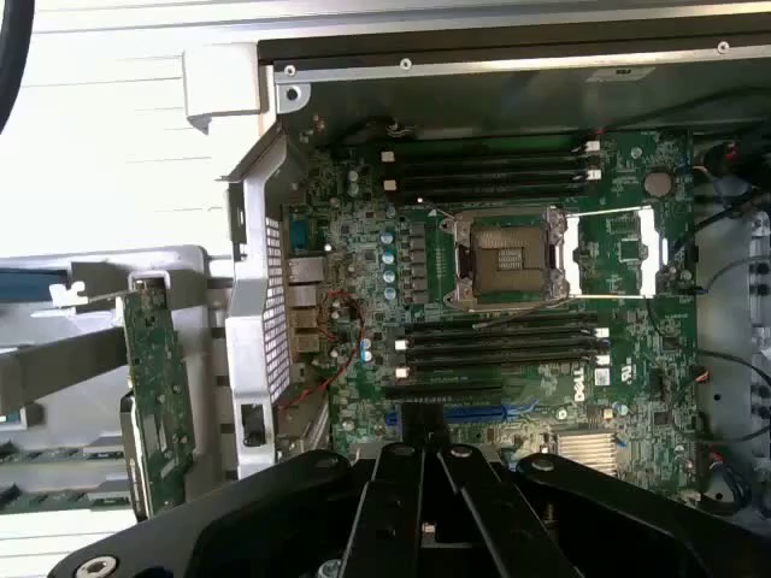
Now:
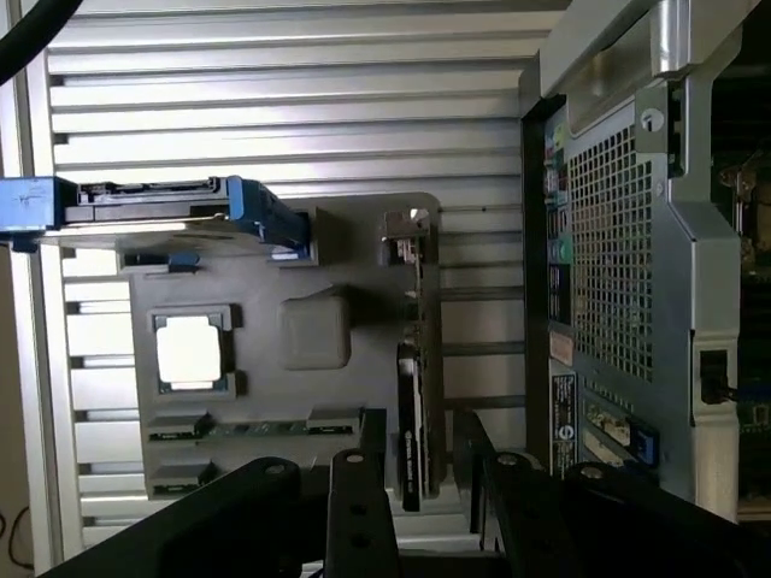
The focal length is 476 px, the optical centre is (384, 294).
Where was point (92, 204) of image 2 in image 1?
out of view
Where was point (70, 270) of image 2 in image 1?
out of view
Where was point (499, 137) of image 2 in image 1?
hidden
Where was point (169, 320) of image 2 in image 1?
out of view
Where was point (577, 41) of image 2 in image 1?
hidden
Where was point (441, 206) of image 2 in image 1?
[210, 255]
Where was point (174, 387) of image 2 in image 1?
out of view
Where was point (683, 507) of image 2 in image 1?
on the gripper
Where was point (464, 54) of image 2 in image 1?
hidden
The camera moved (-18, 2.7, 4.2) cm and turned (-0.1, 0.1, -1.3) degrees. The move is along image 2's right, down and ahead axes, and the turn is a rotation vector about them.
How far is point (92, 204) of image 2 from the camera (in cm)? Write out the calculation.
Match in image 1: out of view, so can't triangulate
Estimated depth: about 18.0 cm
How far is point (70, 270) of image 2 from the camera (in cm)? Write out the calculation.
Match in image 1: out of view, so can't triangulate
Estimated depth: about 34.0 cm
